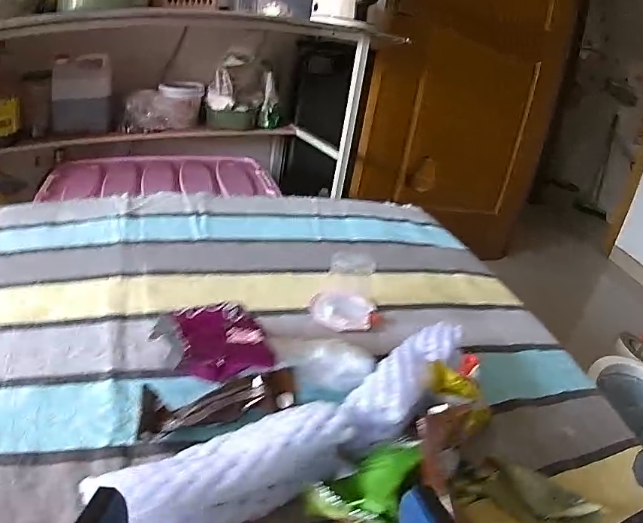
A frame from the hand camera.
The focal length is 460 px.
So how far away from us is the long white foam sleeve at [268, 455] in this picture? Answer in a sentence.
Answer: The long white foam sleeve at [268, 455] sits about 163mm away.
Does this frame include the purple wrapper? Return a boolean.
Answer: true
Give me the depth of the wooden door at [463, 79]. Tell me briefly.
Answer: Roughly 1303mm from the viewpoint.
